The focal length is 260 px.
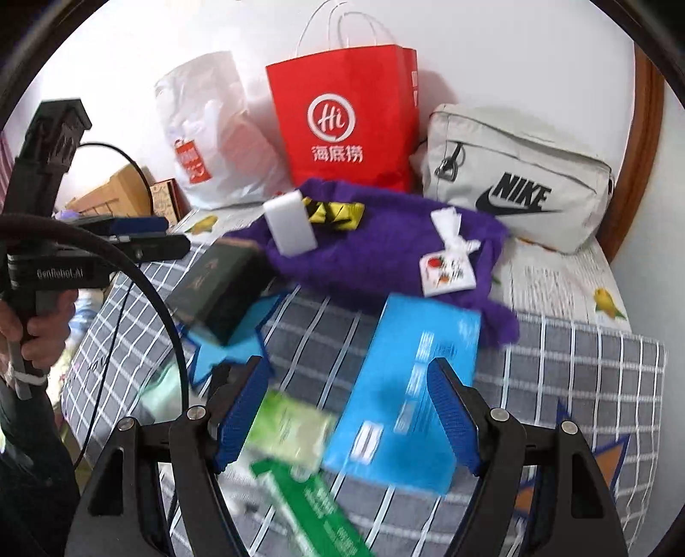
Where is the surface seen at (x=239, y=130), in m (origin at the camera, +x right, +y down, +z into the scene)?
(-0.197, -0.294, 0.389)

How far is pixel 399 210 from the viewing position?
0.401 m

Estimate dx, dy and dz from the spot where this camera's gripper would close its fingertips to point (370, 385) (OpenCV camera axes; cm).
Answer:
(1.5, 3.1, 5.3)

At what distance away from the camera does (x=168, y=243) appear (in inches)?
5.53

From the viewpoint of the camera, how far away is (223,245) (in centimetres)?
31.1

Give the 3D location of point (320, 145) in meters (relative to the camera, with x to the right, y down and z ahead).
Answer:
(-0.046, -0.251, 0.404)

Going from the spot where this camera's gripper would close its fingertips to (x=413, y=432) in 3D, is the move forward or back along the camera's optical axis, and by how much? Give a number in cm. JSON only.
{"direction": "forward", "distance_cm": 2.3}

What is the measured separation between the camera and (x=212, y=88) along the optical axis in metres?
0.306

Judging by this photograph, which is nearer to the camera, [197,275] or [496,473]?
[496,473]

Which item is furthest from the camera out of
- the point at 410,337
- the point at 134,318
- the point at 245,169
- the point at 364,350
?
the point at 245,169

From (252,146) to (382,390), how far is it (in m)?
0.469

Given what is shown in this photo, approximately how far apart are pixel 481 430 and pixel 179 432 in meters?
0.091

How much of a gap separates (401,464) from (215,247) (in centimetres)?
31.6

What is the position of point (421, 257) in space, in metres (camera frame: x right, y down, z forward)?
(0.096, -0.045, 0.335)

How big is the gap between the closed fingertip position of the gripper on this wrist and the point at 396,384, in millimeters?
66

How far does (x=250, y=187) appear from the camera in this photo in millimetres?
460

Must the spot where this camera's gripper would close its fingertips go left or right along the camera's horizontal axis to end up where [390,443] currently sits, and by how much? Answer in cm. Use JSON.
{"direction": "right", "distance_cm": 2.6}

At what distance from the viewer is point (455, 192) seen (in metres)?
0.357

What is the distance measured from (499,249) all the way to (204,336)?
0.383m

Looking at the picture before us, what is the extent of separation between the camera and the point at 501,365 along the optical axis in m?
0.227

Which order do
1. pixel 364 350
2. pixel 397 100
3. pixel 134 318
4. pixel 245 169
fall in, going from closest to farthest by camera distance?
pixel 364 350 < pixel 397 100 < pixel 134 318 < pixel 245 169

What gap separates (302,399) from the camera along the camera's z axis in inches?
9.29

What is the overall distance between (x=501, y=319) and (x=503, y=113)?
0.333m

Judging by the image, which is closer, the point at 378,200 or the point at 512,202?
the point at 512,202

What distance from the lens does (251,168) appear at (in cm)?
43.8

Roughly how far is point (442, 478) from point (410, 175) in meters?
0.431

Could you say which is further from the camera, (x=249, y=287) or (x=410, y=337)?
(x=249, y=287)
